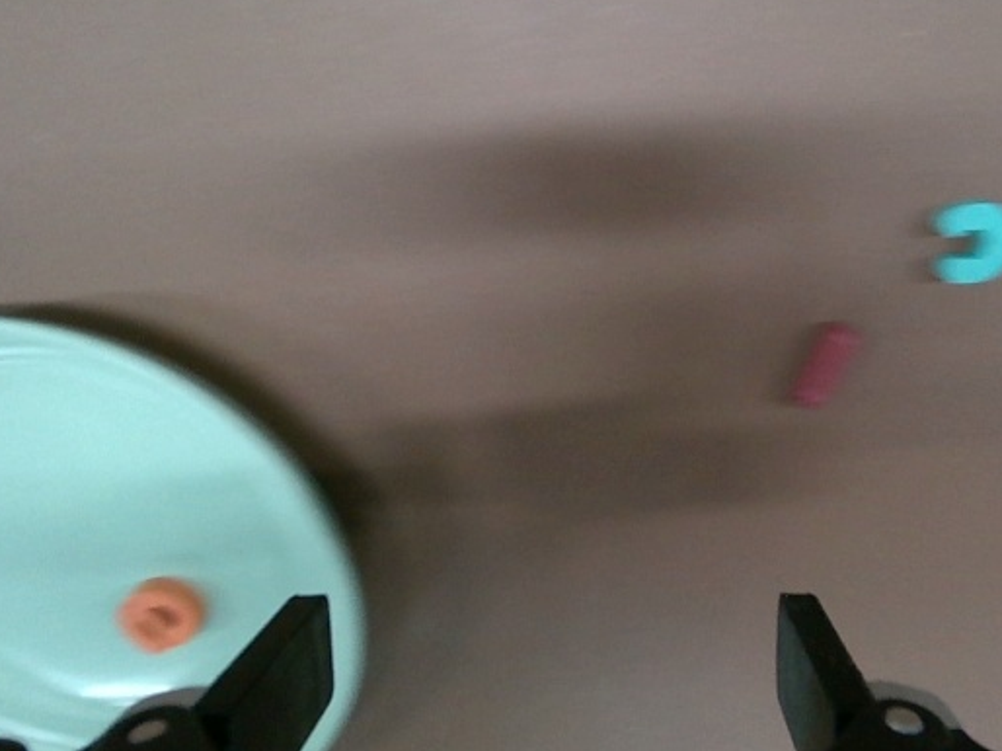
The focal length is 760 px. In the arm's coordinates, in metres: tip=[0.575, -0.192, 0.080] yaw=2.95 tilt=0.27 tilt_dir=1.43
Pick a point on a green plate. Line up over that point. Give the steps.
Green plate: pixel (119, 473)
Going straight down, the gripper lands at: (568, 424)
Offset right in the picture: about -0.144 m
Offset up in the picture: about -0.011 m
Picture right, in the arm's axes = (cos(yaw), sin(yaw)) = (cos(2.95), sin(2.95)) = (-0.982, 0.190)
Picture up, in the arm's axes = (-sin(yaw), cos(yaw)) = (-0.190, -0.982)
Move = offset right * picture right + offset up * picture up = -0.144 * (-0.982, 0.190) + (-0.011) * (-0.190, -0.982) = (0.143, -0.017) m
New position = tip + move = (0.575, -0.192) + (0.143, -0.017) = (0.718, -0.209) m
Length of the move = sqrt(0.143^2 + (-0.017)^2) = 0.144 m
Lined up before the move (within 0.02 m)? 0.144 >= 0.02, so no
